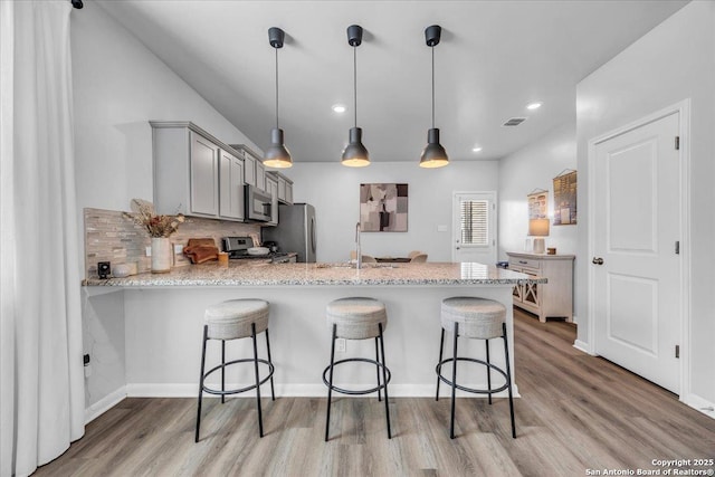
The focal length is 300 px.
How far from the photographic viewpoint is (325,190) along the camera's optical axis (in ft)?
19.6

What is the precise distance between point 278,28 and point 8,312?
7.39ft

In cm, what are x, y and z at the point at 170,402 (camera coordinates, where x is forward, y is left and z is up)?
(207, 130, -114)

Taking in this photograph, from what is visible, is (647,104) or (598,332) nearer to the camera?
(647,104)

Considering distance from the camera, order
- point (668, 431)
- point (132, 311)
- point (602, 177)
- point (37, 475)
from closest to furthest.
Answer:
point (37, 475)
point (668, 431)
point (132, 311)
point (602, 177)

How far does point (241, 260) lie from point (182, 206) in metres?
1.30

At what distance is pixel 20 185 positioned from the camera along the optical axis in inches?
55.9

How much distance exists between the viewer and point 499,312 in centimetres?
172

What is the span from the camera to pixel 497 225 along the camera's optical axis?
5.96m

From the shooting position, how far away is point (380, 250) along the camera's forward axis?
19.6ft

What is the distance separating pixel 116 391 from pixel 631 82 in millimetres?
4563

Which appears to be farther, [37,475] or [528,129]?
[528,129]

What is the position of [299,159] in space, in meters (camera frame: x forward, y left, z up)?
(5.73, 1.11, 1.53)

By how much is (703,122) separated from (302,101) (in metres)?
3.24

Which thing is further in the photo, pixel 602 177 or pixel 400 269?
pixel 602 177

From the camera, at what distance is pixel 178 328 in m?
2.14

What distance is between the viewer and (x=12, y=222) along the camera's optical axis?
54.5 inches

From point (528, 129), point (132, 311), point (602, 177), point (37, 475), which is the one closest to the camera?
point (37, 475)

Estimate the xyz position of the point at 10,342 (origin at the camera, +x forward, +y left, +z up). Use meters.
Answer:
(1.37, 1.60, -0.48)

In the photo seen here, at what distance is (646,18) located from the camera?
6.93ft

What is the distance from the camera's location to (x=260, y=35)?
2203 mm

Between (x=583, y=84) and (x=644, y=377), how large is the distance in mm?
2669

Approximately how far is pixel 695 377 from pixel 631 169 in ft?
5.11
